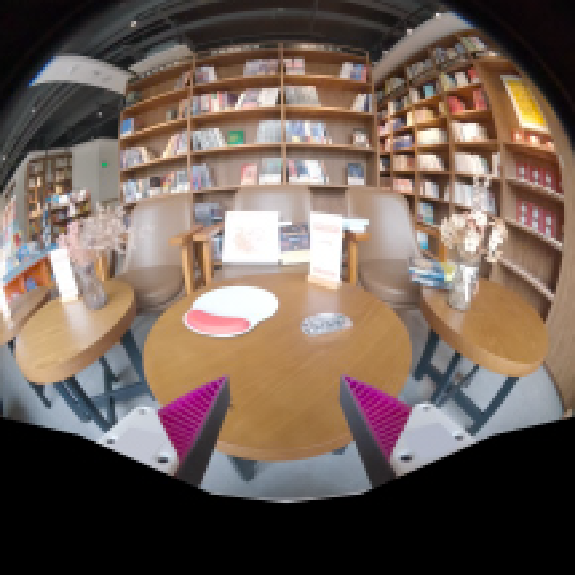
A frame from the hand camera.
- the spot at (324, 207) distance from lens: 240.6 centimeters
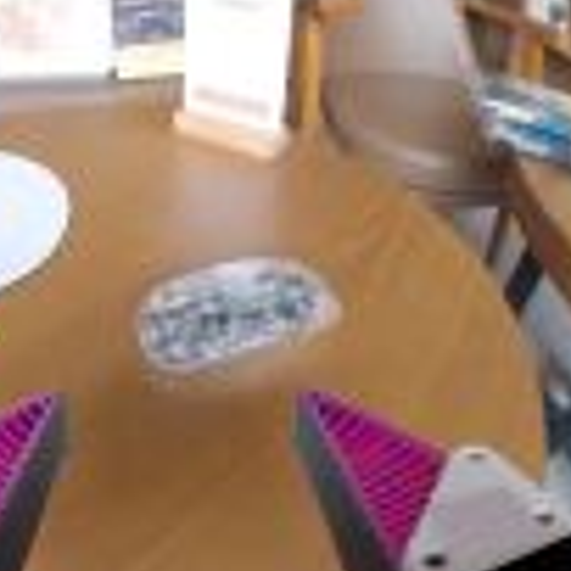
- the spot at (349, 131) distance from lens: 77.8 centimeters
